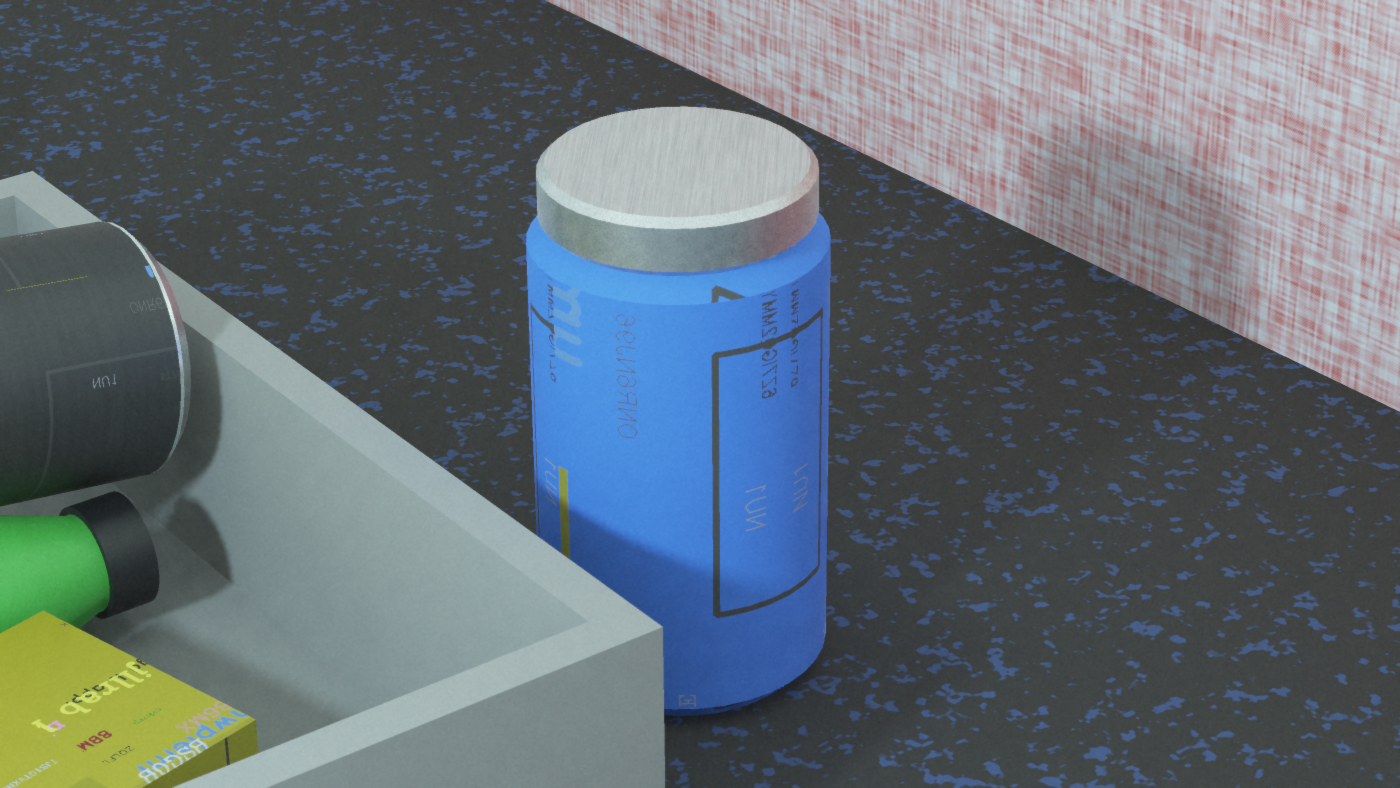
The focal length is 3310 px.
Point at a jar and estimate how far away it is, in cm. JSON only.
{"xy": [687, 387], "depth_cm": 77.2}
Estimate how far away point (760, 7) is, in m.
1.140
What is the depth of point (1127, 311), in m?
1.015
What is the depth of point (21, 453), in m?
0.806
